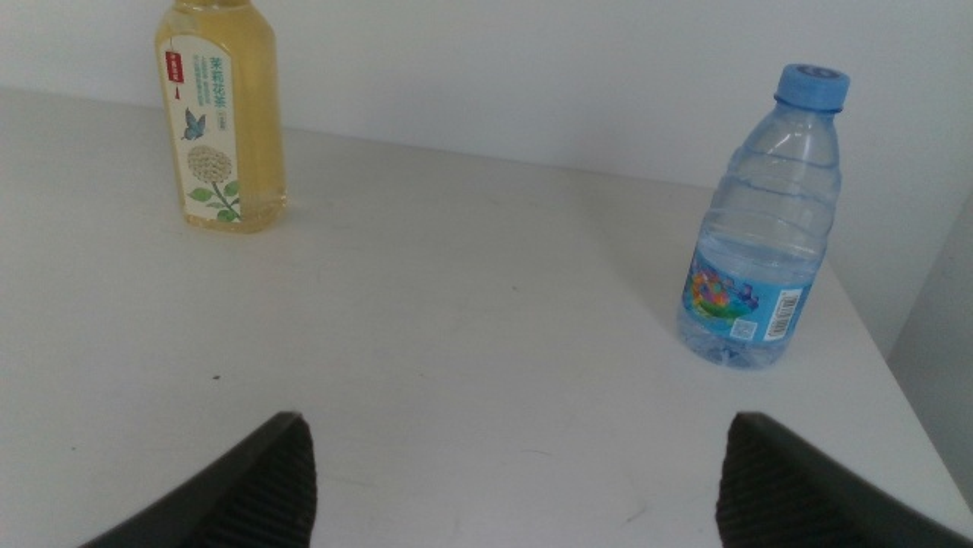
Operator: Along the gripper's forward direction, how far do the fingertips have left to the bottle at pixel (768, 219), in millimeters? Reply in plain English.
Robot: Moving straight along its axis, the tool tip reaches the level of the bottle at pixel (768, 219) after 244 millimeters.
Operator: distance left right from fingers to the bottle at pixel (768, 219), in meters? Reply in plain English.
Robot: Relative to the jaws, the side-to-side position of the bottle at pixel (768, 219) is 0.138 meters right.
